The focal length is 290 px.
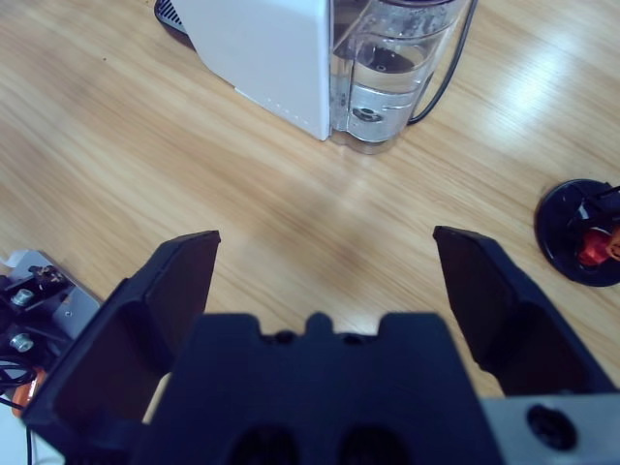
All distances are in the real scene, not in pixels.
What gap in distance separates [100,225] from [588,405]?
1.252ft

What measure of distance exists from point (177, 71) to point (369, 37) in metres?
0.265

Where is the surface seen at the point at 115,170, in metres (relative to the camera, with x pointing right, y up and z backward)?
(-0.223, 0.083, -0.316)

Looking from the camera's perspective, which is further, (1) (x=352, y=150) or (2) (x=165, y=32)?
(2) (x=165, y=32)

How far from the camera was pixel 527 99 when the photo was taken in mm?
318

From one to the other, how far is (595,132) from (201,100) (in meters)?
0.442

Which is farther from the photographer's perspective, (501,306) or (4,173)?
(4,173)

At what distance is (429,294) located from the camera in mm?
283

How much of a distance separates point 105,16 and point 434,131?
1.446 feet

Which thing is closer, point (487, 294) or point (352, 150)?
point (487, 294)

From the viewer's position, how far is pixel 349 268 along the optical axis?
0.289 meters

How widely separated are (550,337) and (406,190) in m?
0.253

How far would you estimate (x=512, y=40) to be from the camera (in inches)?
13.11

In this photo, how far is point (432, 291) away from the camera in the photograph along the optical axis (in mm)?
283

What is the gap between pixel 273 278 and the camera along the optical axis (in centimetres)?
29.0

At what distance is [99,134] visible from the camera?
32.5 centimetres

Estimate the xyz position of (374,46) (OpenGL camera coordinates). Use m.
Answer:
(0.036, 0.129, -0.185)

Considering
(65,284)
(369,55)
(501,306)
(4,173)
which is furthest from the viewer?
(4,173)

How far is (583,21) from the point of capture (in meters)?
0.335

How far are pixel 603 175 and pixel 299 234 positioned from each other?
0.329 metres

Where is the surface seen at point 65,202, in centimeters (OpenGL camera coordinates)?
(-27.6, 4.7, -31.1)

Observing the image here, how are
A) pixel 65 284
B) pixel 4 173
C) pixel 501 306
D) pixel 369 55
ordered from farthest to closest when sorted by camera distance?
pixel 4 173 > pixel 65 284 > pixel 369 55 > pixel 501 306

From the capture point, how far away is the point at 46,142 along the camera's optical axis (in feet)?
1.069
